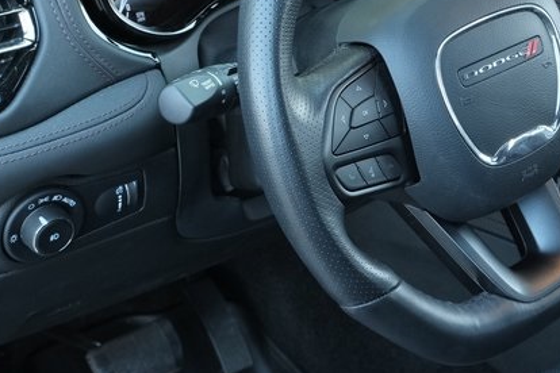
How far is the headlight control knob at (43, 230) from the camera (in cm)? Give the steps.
Endpoints: (4, 226), (81, 225)
Physical size: about 5.4 cm
Apparent size = sqrt((81 - 4)^2 + (226 - 225)^2) = 77 px
Focal length: about 1040 px
Depth = focal length * physical size / apparent size = 1040 * 5.4 / 77 = 72.9 cm
